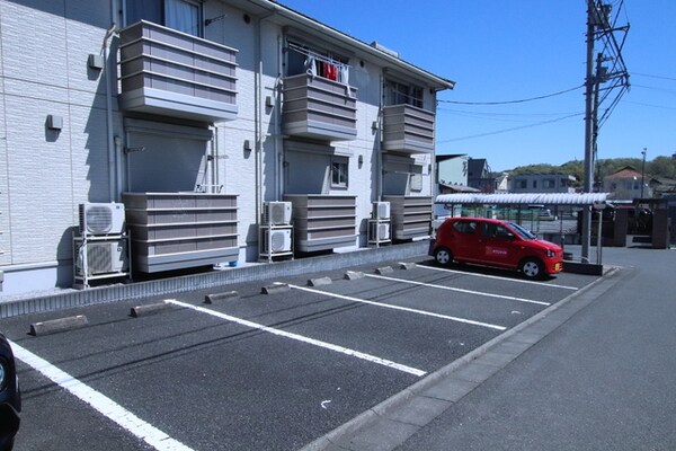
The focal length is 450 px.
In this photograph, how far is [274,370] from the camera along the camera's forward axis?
4.88 metres

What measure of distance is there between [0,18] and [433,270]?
10833 millimetres

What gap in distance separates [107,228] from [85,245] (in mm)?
438

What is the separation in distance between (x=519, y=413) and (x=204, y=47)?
8.27 metres

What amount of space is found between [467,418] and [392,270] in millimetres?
8159

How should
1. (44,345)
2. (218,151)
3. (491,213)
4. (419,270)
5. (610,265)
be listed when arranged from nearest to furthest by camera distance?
1. (44,345)
2. (218,151)
3. (419,270)
4. (610,265)
5. (491,213)

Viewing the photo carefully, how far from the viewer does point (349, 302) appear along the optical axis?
829 centimetres

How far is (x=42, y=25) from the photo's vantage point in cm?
734

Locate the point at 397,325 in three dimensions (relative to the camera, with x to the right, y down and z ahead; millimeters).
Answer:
(908, 1531, 6945)

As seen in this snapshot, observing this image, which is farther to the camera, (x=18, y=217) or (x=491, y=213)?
(x=491, y=213)

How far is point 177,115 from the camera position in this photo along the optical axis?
29.7ft

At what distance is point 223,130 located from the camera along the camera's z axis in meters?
10.3

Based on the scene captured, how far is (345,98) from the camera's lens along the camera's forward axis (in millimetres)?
12758

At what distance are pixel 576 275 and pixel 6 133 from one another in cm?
1408

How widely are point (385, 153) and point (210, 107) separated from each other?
323 inches

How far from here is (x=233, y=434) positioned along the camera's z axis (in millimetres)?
3488

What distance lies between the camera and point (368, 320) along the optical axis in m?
7.14

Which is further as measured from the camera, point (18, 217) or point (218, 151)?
point (218, 151)

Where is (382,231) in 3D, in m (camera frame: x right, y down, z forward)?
(1.46, 0.20, 14.86)

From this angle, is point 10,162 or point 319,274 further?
point 319,274

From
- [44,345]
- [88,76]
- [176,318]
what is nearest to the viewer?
[44,345]

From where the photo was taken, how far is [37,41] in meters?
7.29

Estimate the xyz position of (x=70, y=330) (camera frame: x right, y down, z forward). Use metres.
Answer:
(-3.47, 1.37, 5.86)
